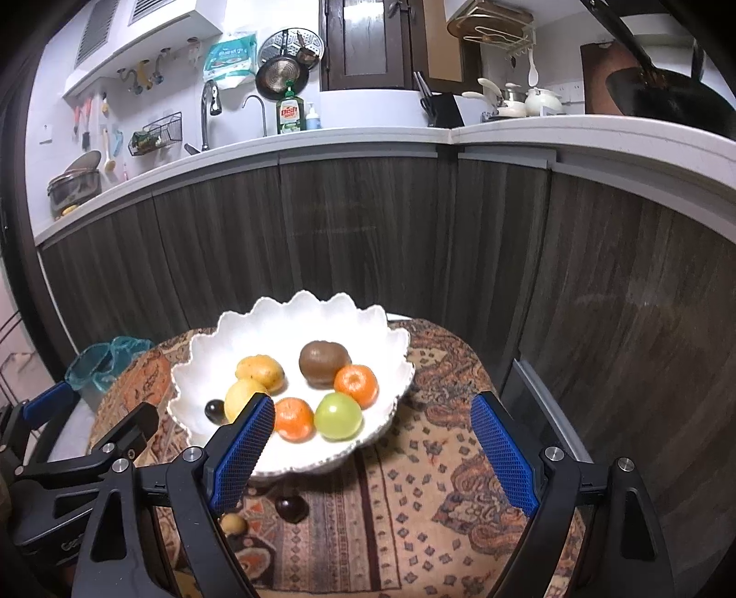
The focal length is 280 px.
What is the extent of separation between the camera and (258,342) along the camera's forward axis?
0.392 m

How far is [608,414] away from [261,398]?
0.365 meters

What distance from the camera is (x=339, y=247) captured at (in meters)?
0.736

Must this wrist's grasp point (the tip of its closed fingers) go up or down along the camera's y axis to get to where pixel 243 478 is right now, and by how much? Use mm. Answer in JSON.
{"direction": "down", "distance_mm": 17}

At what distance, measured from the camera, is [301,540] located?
18.4cm

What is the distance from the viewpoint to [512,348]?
1.551ft

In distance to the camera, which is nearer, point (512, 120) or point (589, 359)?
point (589, 359)

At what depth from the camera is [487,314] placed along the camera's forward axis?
0.574 m

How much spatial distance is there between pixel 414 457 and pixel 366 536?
0.315ft

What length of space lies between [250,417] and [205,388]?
0.900 feet

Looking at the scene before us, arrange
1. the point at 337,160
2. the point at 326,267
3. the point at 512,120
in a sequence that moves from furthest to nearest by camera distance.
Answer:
1. the point at 326,267
2. the point at 337,160
3. the point at 512,120

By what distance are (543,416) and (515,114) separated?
43.28 inches

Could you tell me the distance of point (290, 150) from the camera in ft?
1.922

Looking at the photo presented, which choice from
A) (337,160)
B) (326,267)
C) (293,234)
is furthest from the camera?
(326,267)

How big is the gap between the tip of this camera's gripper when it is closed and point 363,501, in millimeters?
160

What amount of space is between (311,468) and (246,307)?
0.709 metres

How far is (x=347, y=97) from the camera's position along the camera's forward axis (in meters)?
0.933

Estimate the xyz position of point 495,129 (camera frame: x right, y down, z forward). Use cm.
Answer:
(21.4, -32.9, 38.4)

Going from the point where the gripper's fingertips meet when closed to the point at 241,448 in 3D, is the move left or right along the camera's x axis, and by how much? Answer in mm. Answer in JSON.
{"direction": "left", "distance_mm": 44}

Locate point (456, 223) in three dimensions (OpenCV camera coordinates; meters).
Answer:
(0.217, -0.245, 0.696)

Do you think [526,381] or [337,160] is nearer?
[526,381]

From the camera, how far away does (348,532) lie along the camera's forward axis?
19.3cm

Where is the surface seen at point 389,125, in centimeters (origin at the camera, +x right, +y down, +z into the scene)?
(6.9, -81.5, 101.1)

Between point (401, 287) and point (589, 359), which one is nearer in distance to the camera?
point (589, 359)

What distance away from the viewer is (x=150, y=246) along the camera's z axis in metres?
0.649

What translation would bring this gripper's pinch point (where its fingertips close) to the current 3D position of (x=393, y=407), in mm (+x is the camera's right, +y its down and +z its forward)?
(17, 42, 108)

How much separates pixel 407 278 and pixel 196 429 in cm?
67.2
